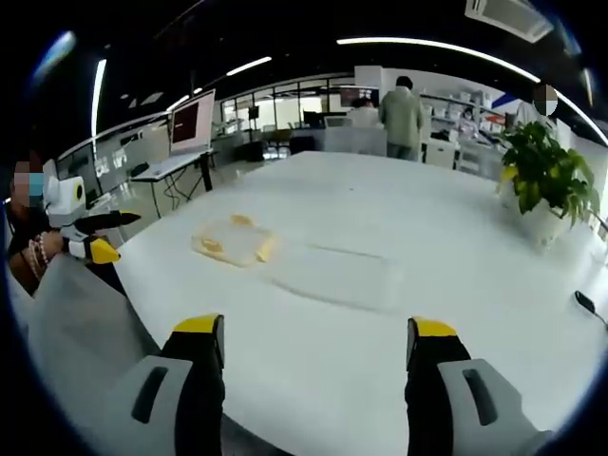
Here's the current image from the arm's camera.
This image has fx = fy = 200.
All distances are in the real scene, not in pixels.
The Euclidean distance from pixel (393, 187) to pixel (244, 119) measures 601.2 centimetres.
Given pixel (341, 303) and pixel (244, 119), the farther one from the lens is pixel (244, 119).
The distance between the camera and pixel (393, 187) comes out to 61.6 centimetres.
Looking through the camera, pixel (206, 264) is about 33.0 centimetres away.
